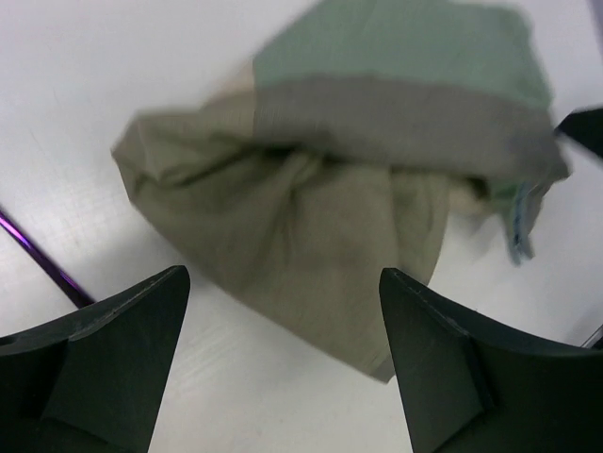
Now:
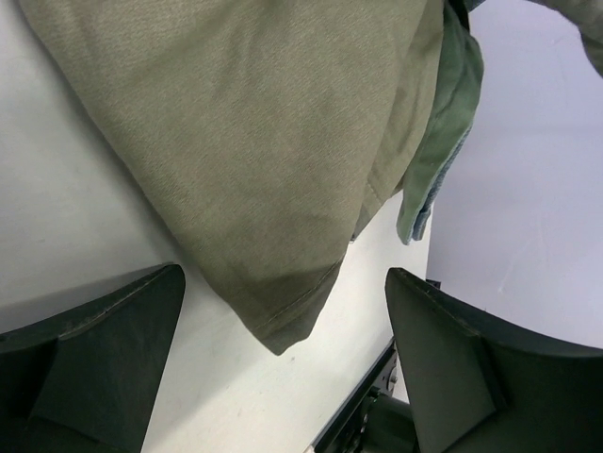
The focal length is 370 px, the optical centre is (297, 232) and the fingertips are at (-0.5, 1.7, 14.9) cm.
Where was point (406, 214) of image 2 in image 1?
[508, 241]
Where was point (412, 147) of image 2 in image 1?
[440, 223]
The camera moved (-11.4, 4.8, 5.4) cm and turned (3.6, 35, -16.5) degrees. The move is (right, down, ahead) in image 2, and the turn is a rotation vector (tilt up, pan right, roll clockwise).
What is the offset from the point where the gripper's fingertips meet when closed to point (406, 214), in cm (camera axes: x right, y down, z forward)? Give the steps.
Same point in image 1: (508, 241)
Lens distortion: small
With the camera's turn undone = (508, 241) rotated by (-3.6, -35, 16.5) degrees = (253, 284)
Shift in x = 253 − 406 = -153 px
Pixels from centre = 253 − 297 = -44 px
Depth = (focal length × move right − pixels from centre × move ahead) ÷ shift = (370 × (-11.4) − (-44) × 5.4) ÷ (-153) = (-4218 − (-237.6)) ÷ (-153) = -3980.4 ÷ (-153) = 26.0 cm
Right of the camera = (x − centre x) × depth ÷ focal length = (406 − 297) × 26.0 ÷ 370 = 7.7 cm
Down from the camera = (y − centre y) × depth ÷ focal length = (214 − 232) × 26.0 ÷ 370 = -1.3 cm
From the fingertips = (right, down, depth) − fingertips = (7.7, -1.3, 26.0) − (-0.5, 1.7, 14.9) = (8.2, -3.0, 11.1) cm
Would closing now pinch that exact spot? no
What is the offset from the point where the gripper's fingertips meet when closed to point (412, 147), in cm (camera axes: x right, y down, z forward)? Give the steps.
Same point in image 1: (440, 223)
Lens distortion: small
With the camera's turn undone = (440, 223) rotated by (-3.6, -35, 16.5) degrees = (202, 254)
Shift in x = 202 − 412 = -210 px
Pixels from centre = 202 − 297 = -95 px
Depth = (focal length × move right − pixels from centre × move ahead) ÷ shift = (370 × (-11.4) − (-95) × 5.4) ÷ (-210) = (-4218 − (-513)) ÷ (-210) = -3705 ÷ (-210) = 17.6 cm
Right of the camera = (x − centre x) × depth ÷ focal length = (412 − 297) × 17.6 ÷ 370 = 5.5 cm
Down from the camera = (y − centre y) × depth ÷ focal length = (147 − 232) × 17.6 ÷ 370 = -4.0 cm
From the fingertips = (right, down, depth) − fingertips = (5.5, -4.0, 17.6) − (-0.5, 1.7, 14.9) = (6.0, -5.7, 2.7) cm
Would closing now pinch that exact spot? no
